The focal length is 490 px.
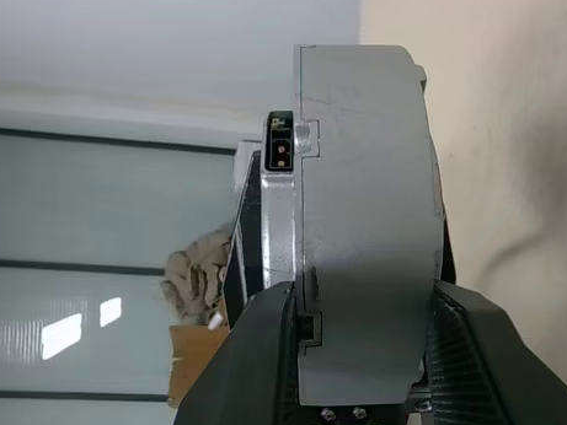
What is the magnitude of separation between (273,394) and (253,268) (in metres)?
0.061

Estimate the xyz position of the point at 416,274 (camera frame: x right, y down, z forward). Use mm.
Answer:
(24, 11, 87)

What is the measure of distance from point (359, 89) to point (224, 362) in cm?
6.3

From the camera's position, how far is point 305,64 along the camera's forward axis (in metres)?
0.105

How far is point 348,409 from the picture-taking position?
11.9 cm

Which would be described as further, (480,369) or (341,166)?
(341,166)

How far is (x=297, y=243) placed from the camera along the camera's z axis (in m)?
0.089

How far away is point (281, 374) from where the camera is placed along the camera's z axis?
0.066 meters

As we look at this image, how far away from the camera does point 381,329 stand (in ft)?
0.300

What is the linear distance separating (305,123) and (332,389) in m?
0.056

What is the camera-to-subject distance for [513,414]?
0.060 metres

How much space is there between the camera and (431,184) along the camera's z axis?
0.090 m

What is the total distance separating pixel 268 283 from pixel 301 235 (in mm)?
18

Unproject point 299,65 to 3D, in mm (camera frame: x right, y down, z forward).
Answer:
(3, -31, 105)

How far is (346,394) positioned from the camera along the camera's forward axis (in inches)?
4.03

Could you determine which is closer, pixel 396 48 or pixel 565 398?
pixel 565 398

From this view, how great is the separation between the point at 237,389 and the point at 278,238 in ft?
0.144

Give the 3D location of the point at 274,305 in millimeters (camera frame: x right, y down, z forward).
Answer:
(-1, 15, 78)

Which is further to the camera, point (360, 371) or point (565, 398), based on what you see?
point (360, 371)

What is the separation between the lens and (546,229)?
203 mm

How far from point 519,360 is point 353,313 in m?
0.032
